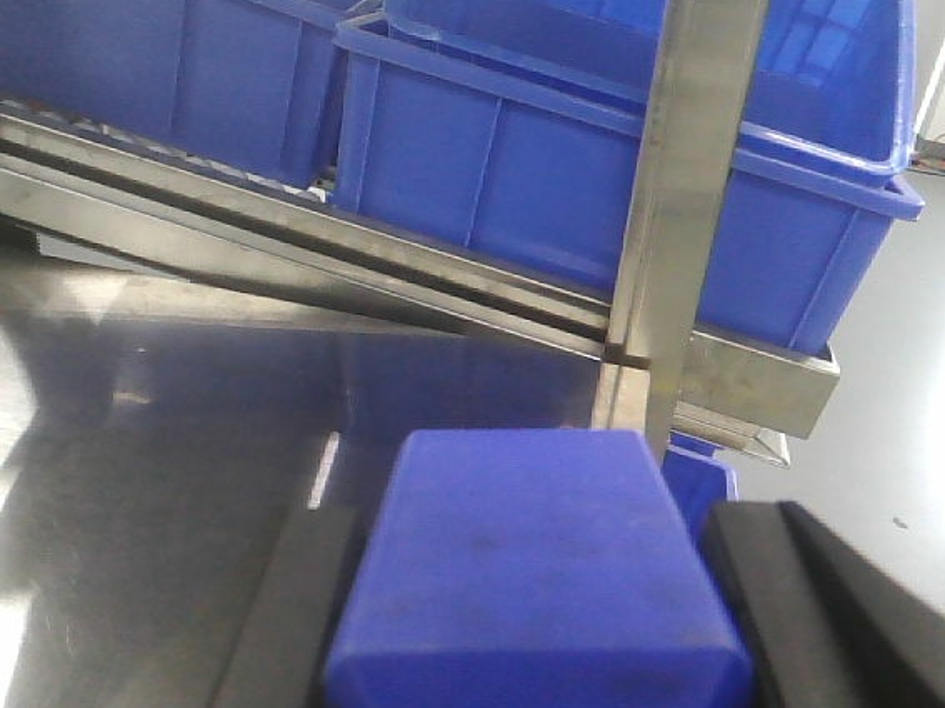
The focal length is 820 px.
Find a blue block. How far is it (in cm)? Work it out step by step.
Location: (535, 617)
Edges: (352, 596), (717, 596)
Apparent size = 717 - 352 = 365 px
True size ≈ 3.8 cm
Distance from the camera = focal length × true size / apparent size = 820 × 3.8 / 365 = 8.5 cm
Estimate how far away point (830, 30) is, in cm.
84.4
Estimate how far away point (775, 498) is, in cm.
170.1
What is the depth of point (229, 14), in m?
0.691
